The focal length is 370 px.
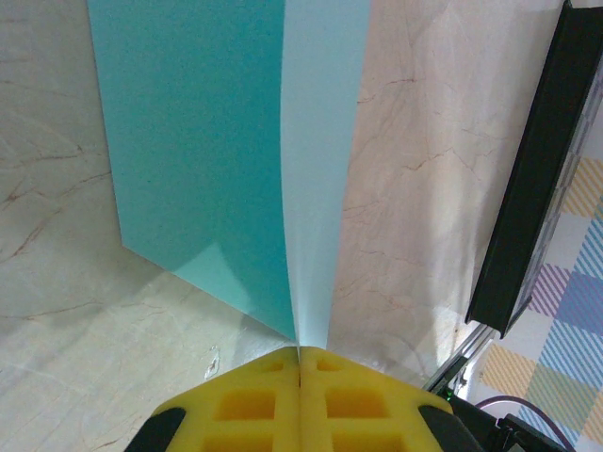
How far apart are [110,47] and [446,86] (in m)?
0.194

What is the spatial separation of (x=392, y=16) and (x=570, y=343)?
0.661 metres

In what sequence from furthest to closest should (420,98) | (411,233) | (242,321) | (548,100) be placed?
(548,100) → (411,233) → (420,98) → (242,321)

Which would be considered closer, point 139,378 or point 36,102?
point 36,102

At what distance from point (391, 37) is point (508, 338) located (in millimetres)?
668

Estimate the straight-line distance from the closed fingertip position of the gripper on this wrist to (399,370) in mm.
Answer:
253

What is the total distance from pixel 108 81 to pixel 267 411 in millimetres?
76

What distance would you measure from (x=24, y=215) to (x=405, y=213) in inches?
7.57

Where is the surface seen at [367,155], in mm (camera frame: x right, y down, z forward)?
(34, -34, 174)

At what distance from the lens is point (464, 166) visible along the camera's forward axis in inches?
10.99

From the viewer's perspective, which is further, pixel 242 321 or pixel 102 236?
pixel 242 321

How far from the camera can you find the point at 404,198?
0.716ft

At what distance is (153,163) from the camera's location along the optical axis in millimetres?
80

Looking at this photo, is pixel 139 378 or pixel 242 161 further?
pixel 139 378

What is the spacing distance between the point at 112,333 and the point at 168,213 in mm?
44

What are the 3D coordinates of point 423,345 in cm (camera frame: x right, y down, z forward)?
(11.9, 11.0, 34.4)

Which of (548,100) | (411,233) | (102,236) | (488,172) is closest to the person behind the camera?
(102,236)

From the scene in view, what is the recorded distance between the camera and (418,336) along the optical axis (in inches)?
12.79

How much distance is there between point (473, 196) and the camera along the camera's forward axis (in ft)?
1.046

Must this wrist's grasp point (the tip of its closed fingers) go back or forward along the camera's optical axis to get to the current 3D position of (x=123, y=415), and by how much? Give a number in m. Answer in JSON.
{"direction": "forward", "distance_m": 0.022}

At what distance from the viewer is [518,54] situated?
29.9 cm

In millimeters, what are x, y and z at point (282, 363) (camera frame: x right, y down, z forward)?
(-3, 30, 82)

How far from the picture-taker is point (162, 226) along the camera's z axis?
87 millimetres

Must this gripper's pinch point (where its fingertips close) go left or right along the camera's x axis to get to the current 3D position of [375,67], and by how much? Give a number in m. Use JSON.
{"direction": "right", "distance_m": 0.033}

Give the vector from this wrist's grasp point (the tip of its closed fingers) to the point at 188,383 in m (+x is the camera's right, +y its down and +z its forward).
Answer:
(-0.039, 0.021, 0.039)

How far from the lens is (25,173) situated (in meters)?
0.077

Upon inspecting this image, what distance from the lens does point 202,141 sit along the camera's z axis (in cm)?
7.1
